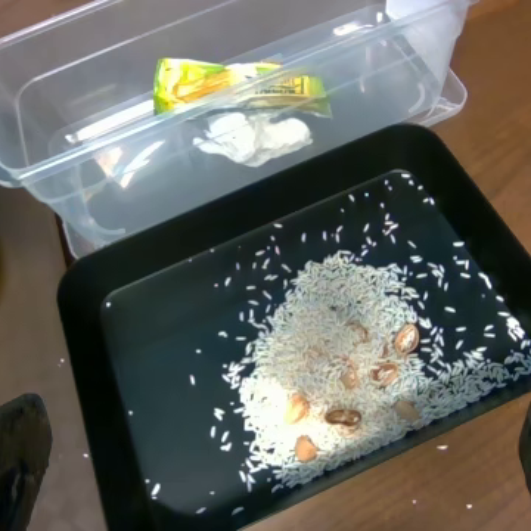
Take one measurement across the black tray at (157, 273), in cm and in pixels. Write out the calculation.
True span: about 27.2 cm
Edge pixels: (86, 425), (515, 239)
Span in the image = sqrt((515 - 86)^2 + (425 - 239)^2) = 468 px
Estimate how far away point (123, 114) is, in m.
0.388
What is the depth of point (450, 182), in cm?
31.4
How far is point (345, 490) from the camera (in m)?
0.265
